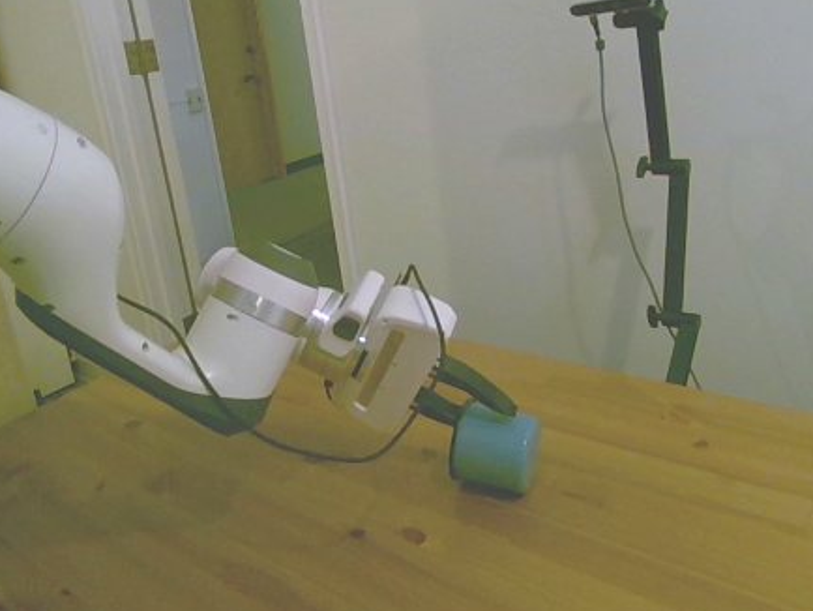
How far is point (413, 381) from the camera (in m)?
0.760
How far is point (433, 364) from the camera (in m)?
0.745
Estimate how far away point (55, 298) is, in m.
0.536
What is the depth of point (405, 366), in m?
0.751
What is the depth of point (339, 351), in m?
0.739
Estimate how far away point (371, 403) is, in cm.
80.5
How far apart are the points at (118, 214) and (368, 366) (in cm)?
33.1
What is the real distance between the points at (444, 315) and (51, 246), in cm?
36.3
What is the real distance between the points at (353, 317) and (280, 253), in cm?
9.8
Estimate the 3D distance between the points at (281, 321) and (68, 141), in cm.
24.6
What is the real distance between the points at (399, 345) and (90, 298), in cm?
30.9
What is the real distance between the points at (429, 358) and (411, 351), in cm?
2.0
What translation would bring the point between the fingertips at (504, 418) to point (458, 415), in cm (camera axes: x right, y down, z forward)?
-4.8, -0.1, 1.1
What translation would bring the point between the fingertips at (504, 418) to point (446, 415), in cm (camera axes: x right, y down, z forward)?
-6.0, -0.1, 1.1
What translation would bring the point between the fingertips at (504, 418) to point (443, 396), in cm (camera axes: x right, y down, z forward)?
-6.3, -1.8, 2.2
